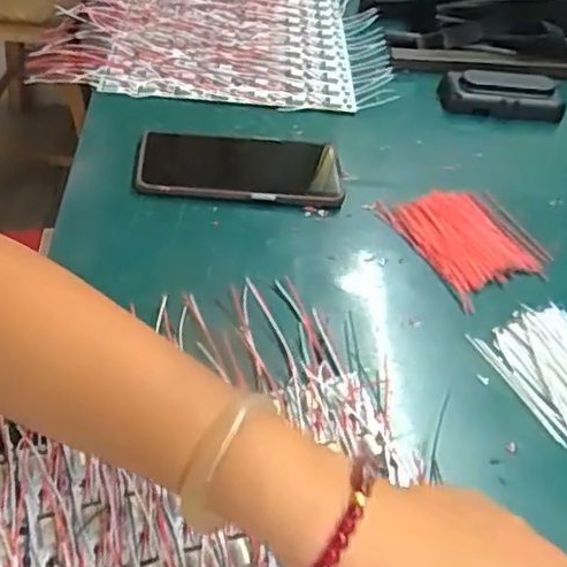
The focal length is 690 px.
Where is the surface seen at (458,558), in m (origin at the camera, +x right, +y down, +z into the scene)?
(0.061, 0.099, 0.283)

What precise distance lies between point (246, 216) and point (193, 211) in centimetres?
4.2

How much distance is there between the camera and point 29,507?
14.07 inches

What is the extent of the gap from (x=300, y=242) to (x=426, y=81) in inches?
11.14

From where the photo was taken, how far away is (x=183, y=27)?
0.70 metres

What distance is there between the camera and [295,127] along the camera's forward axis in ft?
2.03

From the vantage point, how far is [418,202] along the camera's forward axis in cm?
56.1

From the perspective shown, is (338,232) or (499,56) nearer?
(338,232)

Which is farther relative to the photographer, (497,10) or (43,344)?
(497,10)

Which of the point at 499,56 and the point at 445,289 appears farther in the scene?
the point at 499,56

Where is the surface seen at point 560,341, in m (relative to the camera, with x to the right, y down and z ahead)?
(0.172, 0.033, 0.482)

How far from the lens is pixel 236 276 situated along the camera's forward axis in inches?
19.04

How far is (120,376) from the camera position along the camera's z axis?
12.07 inches

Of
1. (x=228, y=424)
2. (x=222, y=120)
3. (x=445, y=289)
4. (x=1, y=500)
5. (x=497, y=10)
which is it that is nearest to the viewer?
(x=228, y=424)

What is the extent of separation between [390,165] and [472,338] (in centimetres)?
18.1

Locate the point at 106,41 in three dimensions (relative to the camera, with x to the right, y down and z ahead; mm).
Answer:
(-182, -248, 669)

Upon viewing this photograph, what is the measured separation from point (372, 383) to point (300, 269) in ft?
0.33

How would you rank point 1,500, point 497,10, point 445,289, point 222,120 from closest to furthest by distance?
point 1,500
point 445,289
point 222,120
point 497,10

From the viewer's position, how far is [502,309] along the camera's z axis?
501mm

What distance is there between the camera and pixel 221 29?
0.71 meters

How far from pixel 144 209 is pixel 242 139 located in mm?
118

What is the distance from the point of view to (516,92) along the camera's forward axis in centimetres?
65.4

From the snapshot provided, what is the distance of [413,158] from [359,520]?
1.324ft
